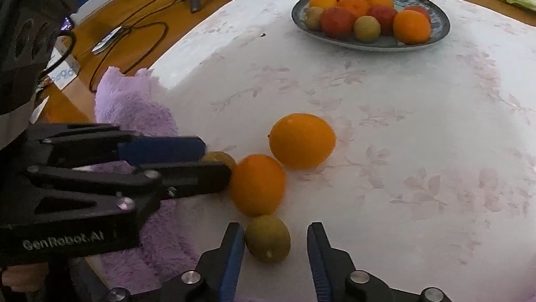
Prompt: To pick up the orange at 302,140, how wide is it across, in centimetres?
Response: 3.6 centimetres.

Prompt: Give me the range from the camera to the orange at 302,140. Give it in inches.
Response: 5.4 inches.

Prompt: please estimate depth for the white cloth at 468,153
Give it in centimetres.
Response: 13.4 centimetres.

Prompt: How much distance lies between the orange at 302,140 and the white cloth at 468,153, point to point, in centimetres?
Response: 11.6 centimetres.

